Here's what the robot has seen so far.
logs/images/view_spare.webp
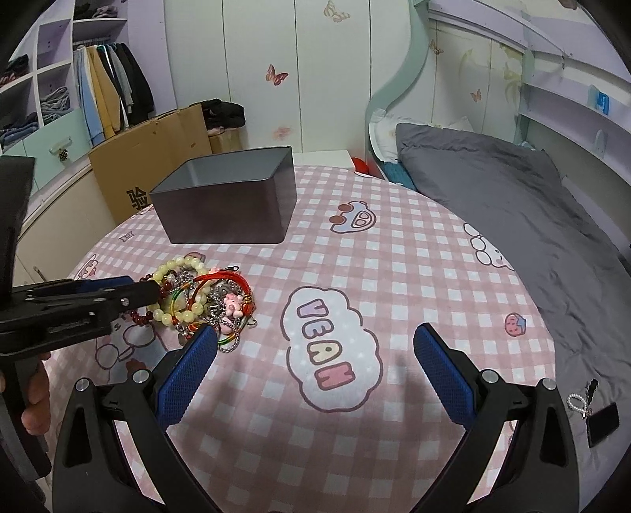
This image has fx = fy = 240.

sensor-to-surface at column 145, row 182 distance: 27.9 inches.
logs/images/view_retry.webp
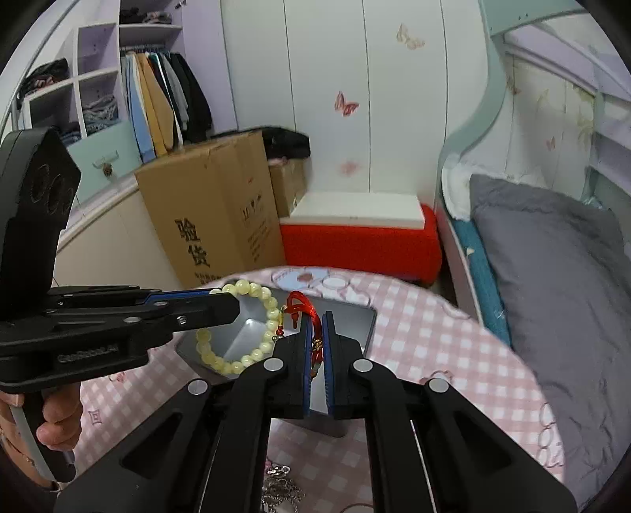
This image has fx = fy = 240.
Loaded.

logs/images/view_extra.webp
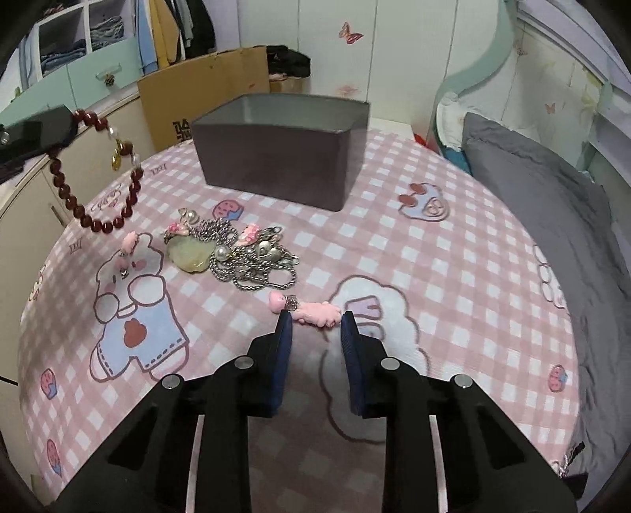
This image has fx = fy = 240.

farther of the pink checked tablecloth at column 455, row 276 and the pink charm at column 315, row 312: The pink checked tablecloth.
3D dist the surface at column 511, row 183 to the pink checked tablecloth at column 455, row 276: 30.9 inches.
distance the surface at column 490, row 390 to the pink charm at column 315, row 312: 4.6 inches.
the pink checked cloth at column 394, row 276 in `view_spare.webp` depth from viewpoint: 7.6 inches.
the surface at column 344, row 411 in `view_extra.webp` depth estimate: 4.0 inches.
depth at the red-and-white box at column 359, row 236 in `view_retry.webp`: 42.0 inches.
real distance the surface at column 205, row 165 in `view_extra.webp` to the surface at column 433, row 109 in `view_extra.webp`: 52.2 inches.
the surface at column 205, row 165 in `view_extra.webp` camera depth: 7.8 inches.
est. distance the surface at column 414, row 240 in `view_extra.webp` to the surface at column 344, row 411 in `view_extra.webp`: 5.0 inches.
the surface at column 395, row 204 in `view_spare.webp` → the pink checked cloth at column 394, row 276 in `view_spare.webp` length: 4.7 inches.
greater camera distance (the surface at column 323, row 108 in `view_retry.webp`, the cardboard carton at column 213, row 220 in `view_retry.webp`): The surface at column 323, row 108 in `view_retry.webp`.
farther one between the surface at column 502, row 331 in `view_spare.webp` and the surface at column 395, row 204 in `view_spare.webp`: The surface at column 395, row 204 in `view_spare.webp`.
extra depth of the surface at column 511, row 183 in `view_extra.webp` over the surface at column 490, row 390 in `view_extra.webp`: 20.2 inches.
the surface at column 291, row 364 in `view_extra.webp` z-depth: 4.6 inches.
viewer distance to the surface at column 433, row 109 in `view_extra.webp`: 41.0 inches.
